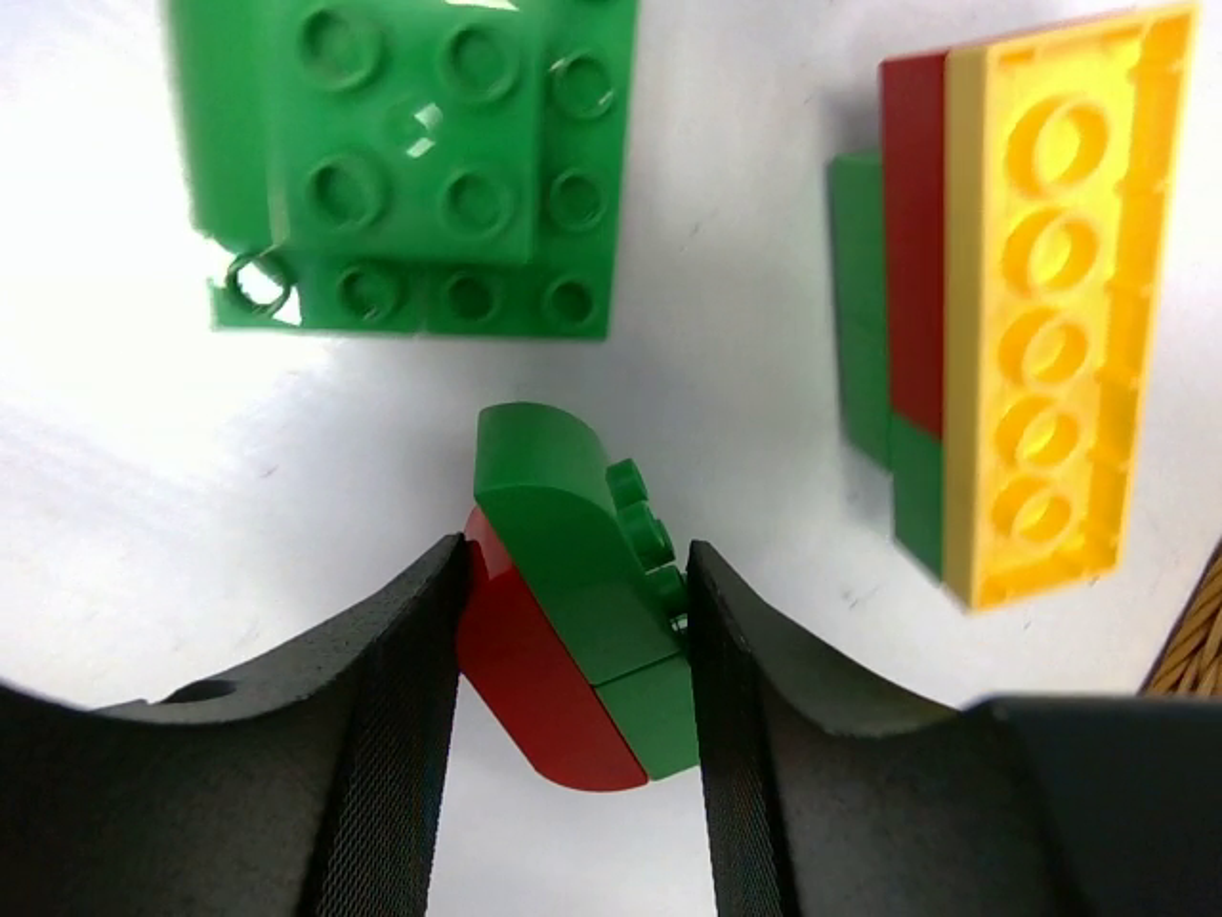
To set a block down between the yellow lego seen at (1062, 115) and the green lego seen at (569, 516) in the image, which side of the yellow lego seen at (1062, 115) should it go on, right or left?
left
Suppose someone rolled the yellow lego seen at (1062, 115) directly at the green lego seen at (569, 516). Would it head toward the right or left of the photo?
left
